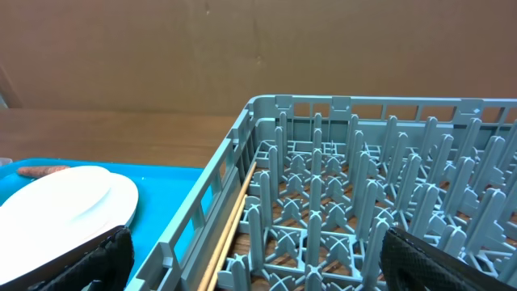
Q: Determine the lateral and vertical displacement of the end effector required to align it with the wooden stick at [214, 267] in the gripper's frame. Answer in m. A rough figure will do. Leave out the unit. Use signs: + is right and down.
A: (-0.04, +0.14)
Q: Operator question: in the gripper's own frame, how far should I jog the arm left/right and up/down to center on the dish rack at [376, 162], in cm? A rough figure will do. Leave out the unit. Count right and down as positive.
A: (+19, +13)
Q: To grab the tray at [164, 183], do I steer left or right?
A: left
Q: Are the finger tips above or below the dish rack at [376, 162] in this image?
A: below
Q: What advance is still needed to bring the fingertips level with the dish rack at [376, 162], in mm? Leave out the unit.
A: 303
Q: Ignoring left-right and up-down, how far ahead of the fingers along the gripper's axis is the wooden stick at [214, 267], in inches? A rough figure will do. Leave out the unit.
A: 4
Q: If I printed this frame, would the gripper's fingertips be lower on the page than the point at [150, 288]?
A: no
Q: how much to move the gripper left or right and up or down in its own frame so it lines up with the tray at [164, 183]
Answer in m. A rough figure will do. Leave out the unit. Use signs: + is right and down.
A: (-0.15, +0.16)
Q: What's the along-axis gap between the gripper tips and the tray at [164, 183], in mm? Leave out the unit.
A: 282
